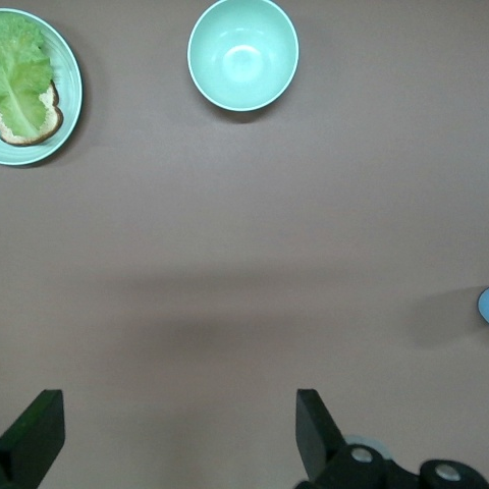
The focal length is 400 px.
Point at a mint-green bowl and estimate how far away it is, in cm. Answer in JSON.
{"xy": [241, 51], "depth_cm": 51.9}
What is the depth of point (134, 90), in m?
0.542
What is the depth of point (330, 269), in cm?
57.1
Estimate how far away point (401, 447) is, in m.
0.611
